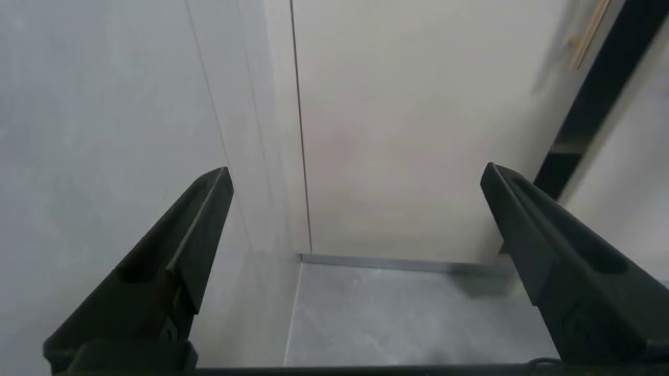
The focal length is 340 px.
Prompt: What's the distance to the surface at x=347, y=62 from the camera position? A rough figure will do.
Response: The camera is separated from the surface at x=347, y=62 by 48 cm.

Prompt: What is the distance between the camera and the surface at x=485, y=103? A rough figure will do.
Response: Relative to the camera, the surface at x=485, y=103 sits at a depth of 51 cm.

Prompt: Do you think the surface at x=476, y=321 or the surface at x=424, y=136 is closer to the camera?
Response: Looking at the surface at x=476, y=321 and the surface at x=424, y=136, what sits nearer the lens is the surface at x=424, y=136.

Prompt: Find the real distance, not the image one, between the surface at x=476, y=321 and the surface at x=454, y=201. A rough figure will do.
Response: The surface at x=454, y=201 lies at a distance from the surface at x=476, y=321 of about 31 cm.

Prompt: ok so the surface at x=454, y=201 and the surface at x=479, y=332, which one is further away from the camera in this shot
Response: Of the pair the surface at x=454, y=201 and the surface at x=479, y=332, the one farther out is the surface at x=479, y=332.

Prompt: Estimate the distance between the camera and the surface at x=356, y=133. A rough figure will do.
Response: Relative to the camera, the surface at x=356, y=133 sits at a depth of 56 cm.

Prompt: Distance, the surface at x=479, y=332 to the surface at x=347, y=62? A rough figure will do.
Response: The distance of the surface at x=479, y=332 from the surface at x=347, y=62 is about 63 cm.

Prompt: Kindly provide the distance between the surface at x=485, y=103 and the surface at x=356, y=133. A rough figure will do.
Response: The 3D distance between the surface at x=485, y=103 and the surface at x=356, y=133 comes to 20 cm.

